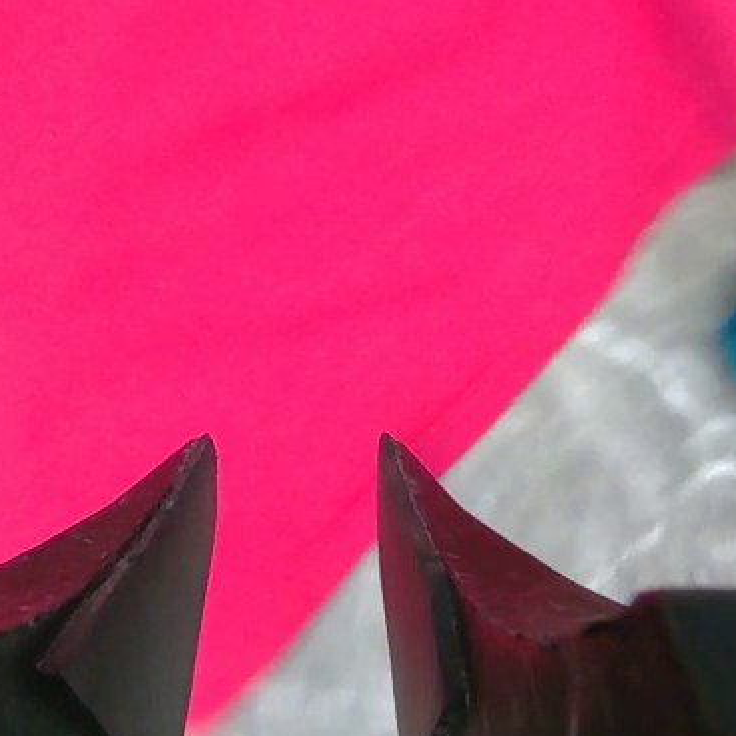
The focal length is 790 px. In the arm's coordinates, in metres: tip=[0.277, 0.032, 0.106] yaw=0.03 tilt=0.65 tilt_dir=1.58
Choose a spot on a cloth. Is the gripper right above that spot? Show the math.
Cloth: pixel (58, 184)
Where the gripper would land: (302, 354)
Gap right in the image ~ -0.071 m
Gap up in the image ~ 0.051 m
Image right, in the arm's axes = (cos(yaw), sin(yaw)) = (cos(0.03), sin(0.03)) = (1.000, 0.030)
Image up, in the arm's axes = (-sin(yaw), cos(yaw)) = (-0.030, 1.000)
Move = gap right * image right + gap up * image up = -0.071 * (1.000, 0.030) + 0.051 * (-0.030, 1.000) = (-0.073, 0.049) m
New position = tip + move = (0.277, 0.032) + (-0.073, 0.049) = (0.204, 0.081) m
Distance to move = sqrt((-0.073)**2 + 0.049**2) = 0.088 m
Lined up (within 0.02 m)? 0.088 >= 0.02, so no
